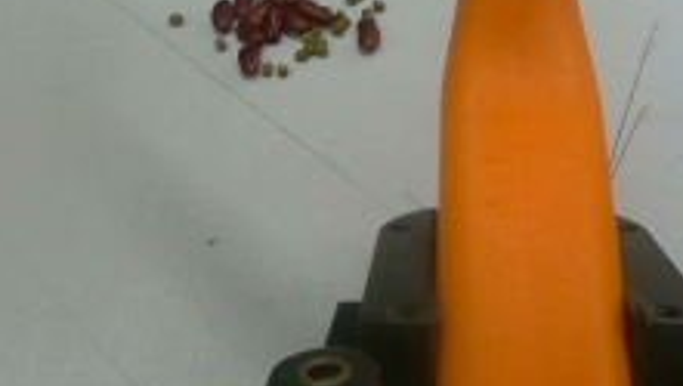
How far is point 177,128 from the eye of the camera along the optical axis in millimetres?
256

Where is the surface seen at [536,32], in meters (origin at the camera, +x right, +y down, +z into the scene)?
(0.032, -0.026, 0.107)

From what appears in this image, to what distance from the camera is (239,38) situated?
0.28 meters

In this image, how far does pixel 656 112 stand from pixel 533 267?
0.619 feet

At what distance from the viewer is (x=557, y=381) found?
0.07 meters

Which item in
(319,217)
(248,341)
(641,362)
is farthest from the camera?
(319,217)

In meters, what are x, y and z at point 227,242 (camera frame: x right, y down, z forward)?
(-0.036, 0.016, 0.224)

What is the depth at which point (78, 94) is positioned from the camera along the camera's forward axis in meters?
0.27

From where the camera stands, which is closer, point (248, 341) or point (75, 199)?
point (248, 341)

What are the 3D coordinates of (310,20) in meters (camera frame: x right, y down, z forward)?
(-0.011, -0.070, 0.282)

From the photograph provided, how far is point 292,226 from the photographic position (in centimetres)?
22.5

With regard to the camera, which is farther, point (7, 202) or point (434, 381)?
point (7, 202)

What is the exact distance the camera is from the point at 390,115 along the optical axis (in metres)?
0.25

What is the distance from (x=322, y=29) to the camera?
11.08 inches

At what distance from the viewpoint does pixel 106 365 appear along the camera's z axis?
20.2cm

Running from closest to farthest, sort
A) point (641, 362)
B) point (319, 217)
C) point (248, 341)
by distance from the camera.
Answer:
1. point (641, 362)
2. point (248, 341)
3. point (319, 217)

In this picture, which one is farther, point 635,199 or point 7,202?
point 7,202

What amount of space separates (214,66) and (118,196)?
6.6 cm

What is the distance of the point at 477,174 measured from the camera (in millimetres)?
91

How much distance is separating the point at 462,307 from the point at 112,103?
21.5cm

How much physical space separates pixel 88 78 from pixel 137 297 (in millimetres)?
102

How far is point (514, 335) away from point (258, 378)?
13.0cm

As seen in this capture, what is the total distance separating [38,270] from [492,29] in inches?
6.78
